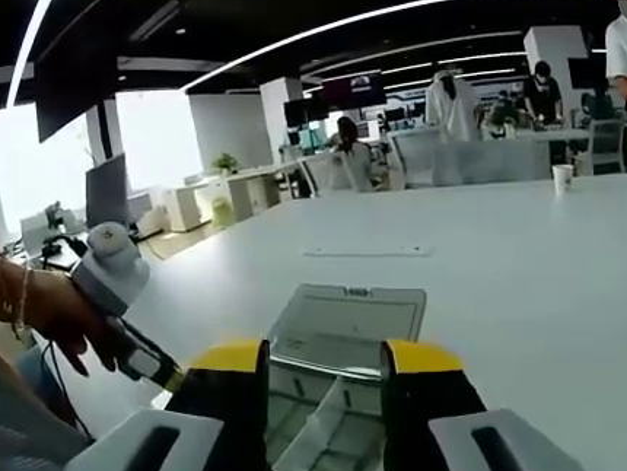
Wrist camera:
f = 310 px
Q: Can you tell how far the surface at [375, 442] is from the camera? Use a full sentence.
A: The picture puts the surface at [375, 442] at a depth of 224 mm.
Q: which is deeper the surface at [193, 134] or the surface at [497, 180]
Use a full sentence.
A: Comparing the surface at [497, 180] and the surface at [193, 134], the more distant object is the surface at [193, 134].
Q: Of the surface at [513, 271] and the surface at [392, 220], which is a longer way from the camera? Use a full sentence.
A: Ranking the surface at [513, 271] and the surface at [392, 220] by depth, the farther comes out as the surface at [392, 220].
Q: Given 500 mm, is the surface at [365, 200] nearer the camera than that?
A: No
